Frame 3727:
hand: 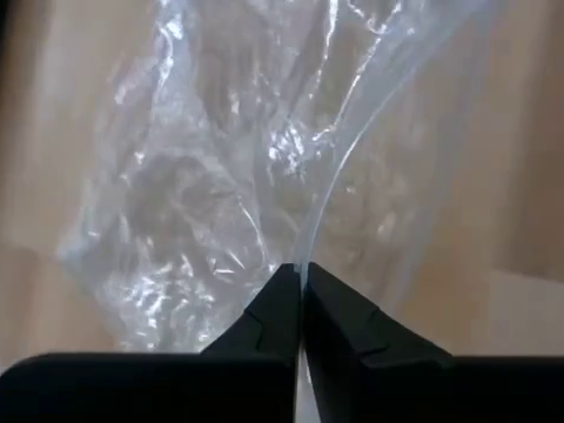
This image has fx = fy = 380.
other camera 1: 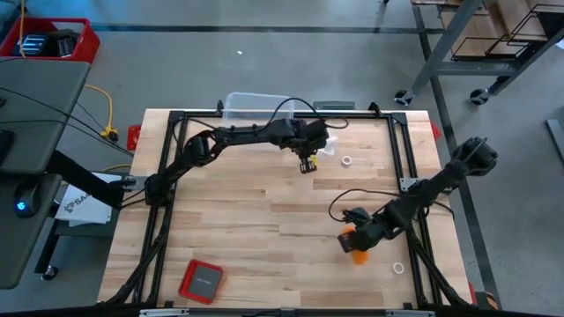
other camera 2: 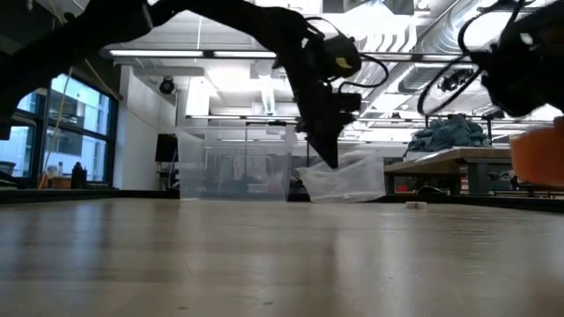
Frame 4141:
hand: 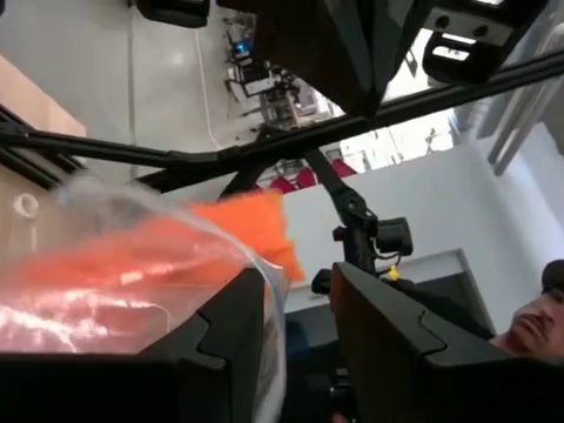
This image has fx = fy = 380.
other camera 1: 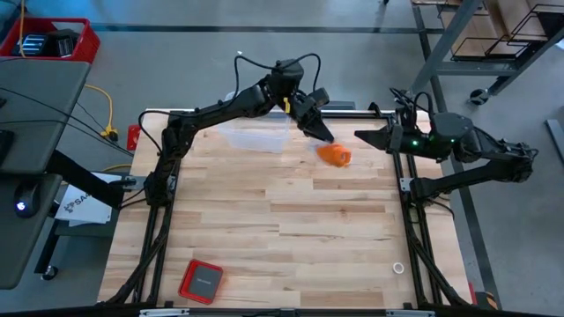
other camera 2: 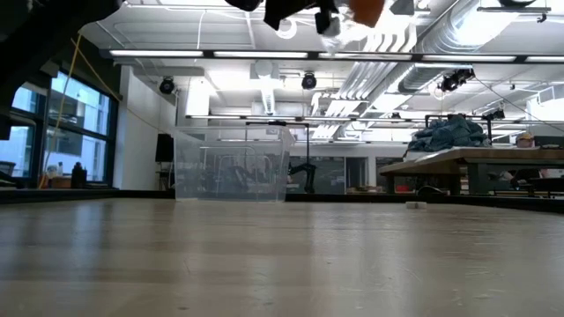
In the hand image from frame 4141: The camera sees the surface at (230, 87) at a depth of 141.9 inches.
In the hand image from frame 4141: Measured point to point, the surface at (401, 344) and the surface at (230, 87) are 148.5 inches apart.
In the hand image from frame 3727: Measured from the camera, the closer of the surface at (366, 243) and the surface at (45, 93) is the surface at (366, 243).
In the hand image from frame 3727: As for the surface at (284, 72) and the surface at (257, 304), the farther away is the surface at (284, 72).
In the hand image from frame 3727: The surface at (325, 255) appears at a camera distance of 7.0 inches.
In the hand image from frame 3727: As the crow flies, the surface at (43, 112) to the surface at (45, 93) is 0.4 inches.
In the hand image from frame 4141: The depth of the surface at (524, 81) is 22.0 inches.
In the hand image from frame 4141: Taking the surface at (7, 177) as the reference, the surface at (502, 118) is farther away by 119.0 inches.
